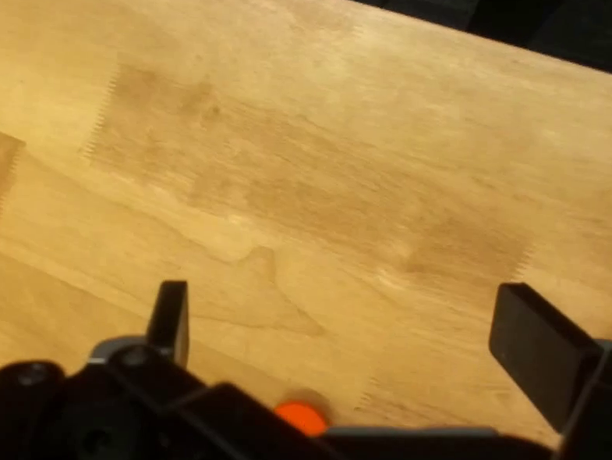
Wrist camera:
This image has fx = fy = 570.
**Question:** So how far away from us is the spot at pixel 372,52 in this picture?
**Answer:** 13.4 in

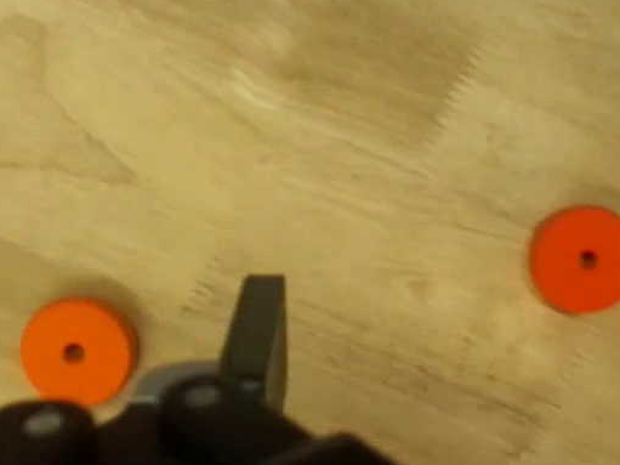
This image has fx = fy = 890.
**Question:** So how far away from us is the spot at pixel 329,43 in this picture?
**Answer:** 11.4 in

